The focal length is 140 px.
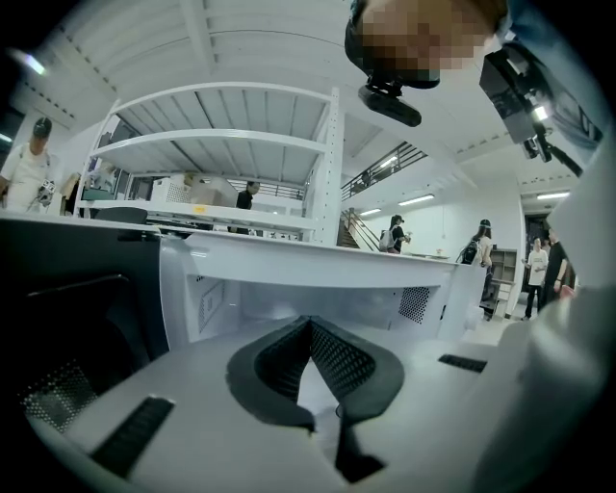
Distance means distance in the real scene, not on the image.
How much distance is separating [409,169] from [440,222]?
158.7cm

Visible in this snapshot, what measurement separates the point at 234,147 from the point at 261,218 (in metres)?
0.53

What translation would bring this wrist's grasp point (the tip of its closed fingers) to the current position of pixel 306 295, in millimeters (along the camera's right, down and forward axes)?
(-14, 79, 284)

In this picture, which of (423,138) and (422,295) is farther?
(423,138)

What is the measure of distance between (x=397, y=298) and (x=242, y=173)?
52.09 inches

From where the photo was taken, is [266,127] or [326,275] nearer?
[326,275]

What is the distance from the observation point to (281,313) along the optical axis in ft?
1.23

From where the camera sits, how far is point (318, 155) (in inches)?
30.86

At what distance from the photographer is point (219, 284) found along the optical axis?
25.0 centimetres

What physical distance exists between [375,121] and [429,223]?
3184mm

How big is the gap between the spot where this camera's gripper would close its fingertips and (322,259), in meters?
0.04

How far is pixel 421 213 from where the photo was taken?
3.50 m

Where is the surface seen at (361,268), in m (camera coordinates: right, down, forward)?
(0.044, 0.017, 0.116)

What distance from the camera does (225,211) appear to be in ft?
1.97

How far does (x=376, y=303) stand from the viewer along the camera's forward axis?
0.27 metres

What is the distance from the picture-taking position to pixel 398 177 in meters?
3.11

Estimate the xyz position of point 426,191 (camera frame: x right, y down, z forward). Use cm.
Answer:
(321.8, -154.6, 317.7)

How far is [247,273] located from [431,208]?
15.480 ft

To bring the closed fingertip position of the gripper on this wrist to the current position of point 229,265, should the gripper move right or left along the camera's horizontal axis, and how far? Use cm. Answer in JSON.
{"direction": "left", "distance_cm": 6.2}

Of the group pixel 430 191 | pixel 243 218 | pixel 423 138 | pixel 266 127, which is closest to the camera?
pixel 243 218

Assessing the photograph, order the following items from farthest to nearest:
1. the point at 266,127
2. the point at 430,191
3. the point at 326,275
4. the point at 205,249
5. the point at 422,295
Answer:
1. the point at 430,191
2. the point at 266,127
3. the point at 422,295
4. the point at 326,275
5. the point at 205,249

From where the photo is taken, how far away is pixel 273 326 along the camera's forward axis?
1.069 ft

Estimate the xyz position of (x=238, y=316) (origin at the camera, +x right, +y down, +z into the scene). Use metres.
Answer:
(-0.166, 0.162, 0.305)

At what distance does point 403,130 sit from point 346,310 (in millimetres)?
2420

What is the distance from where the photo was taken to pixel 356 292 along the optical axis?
1.125ft

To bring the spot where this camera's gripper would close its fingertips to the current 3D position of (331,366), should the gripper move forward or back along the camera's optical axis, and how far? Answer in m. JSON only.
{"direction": "back", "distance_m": 0.034}
